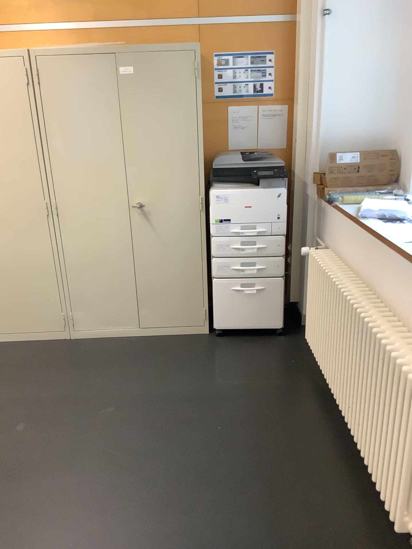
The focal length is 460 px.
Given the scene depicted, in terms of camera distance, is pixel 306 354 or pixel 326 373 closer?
pixel 326 373

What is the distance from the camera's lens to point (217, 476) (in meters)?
1.98

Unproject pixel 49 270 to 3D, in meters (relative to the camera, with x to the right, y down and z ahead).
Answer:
(-1.07, 0.01, 3.13)

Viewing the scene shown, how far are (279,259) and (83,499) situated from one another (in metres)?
1.83

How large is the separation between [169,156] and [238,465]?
6.05 ft

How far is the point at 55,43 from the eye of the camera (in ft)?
10.2

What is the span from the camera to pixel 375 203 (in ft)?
8.30

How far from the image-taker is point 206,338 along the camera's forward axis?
3215 mm

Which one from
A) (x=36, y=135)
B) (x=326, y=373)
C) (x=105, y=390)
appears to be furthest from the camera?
(x=36, y=135)

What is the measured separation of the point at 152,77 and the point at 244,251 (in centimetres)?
122

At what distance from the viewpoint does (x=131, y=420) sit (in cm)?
238

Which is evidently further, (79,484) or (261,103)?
(261,103)

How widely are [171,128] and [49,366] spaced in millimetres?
1699

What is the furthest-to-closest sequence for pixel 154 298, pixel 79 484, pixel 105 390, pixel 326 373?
pixel 154 298 → pixel 105 390 → pixel 326 373 → pixel 79 484

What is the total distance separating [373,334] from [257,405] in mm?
969

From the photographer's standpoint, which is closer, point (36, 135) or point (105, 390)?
point (105, 390)

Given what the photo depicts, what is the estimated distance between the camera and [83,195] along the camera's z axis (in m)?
2.97

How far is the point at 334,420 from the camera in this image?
2.32 m

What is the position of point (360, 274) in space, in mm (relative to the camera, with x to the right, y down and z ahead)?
(788, 31, 2316)

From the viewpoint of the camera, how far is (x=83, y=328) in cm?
328

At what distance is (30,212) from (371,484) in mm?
2495

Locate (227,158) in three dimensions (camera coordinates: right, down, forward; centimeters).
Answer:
(16, -77, 319)

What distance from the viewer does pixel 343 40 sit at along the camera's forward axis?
2.80 m
